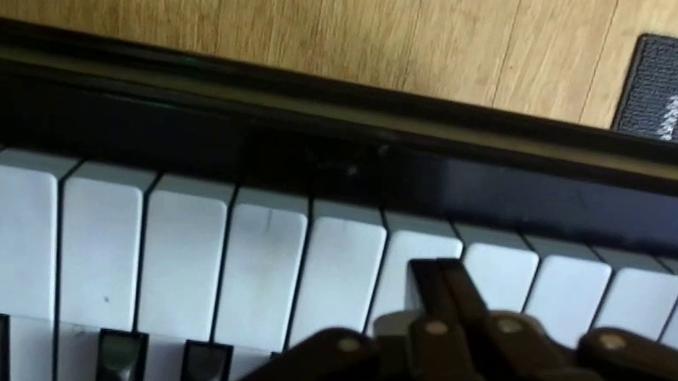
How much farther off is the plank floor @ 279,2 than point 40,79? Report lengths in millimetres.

688 millimeters

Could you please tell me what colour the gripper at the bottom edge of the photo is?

Mostly black

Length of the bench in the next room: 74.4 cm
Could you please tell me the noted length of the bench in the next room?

The bench in the next room is noted as 74.4 cm long.

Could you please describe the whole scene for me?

A piano-style keyboard runs across the photo at a slant, with its dark, glossy front edge above the white keys. Light wooden planks show along the top, with a dark textured item at the right edge. A gripper reaches in from the bottom, over the keys.

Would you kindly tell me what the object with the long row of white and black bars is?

It is a piano or a similar keyboard instrument.

